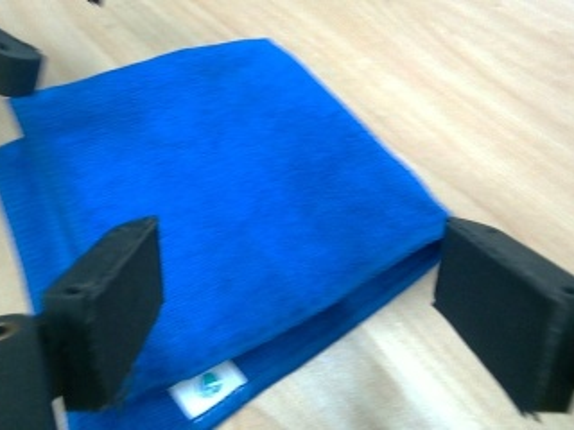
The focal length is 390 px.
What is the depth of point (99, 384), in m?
0.065
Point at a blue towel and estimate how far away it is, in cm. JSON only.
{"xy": [201, 138], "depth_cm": 17.7}
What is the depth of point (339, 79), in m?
0.223
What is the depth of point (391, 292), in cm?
15.0
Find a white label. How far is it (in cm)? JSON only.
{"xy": [196, 393], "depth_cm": 12.9}
